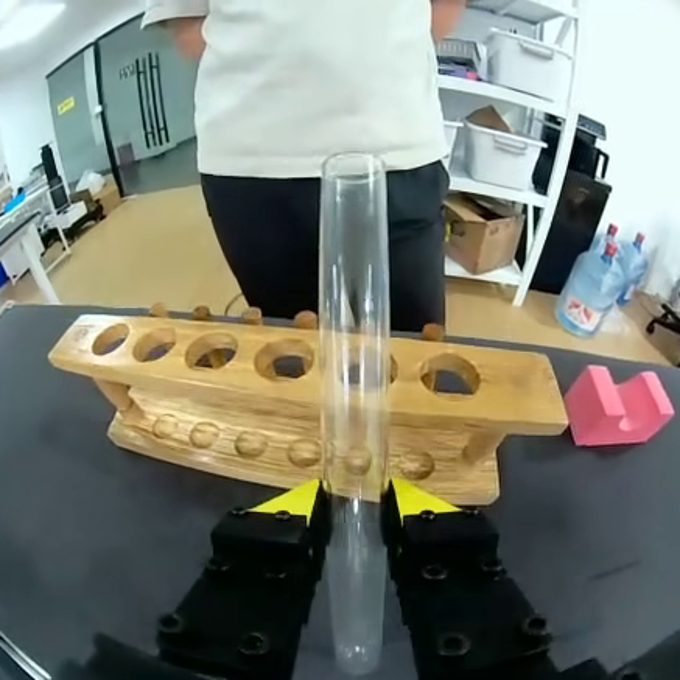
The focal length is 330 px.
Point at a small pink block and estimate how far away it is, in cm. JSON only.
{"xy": [610, 413], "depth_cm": 15.9}
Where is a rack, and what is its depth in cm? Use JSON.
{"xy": [506, 276], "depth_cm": 139.7}
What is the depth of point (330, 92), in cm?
25.7
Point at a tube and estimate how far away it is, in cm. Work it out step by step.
Pixel: (354, 288)
Endpoints: (322, 414), (388, 414)
Span in pixels = 388 − 322 = 66 px
True span ≈ 1.9 cm
Distance from the camera = focal length × true span ÷ span in pixels = 330 × 1.9 ÷ 66 = 9.5 cm
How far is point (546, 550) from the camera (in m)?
0.140
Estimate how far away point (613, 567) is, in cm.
12.6
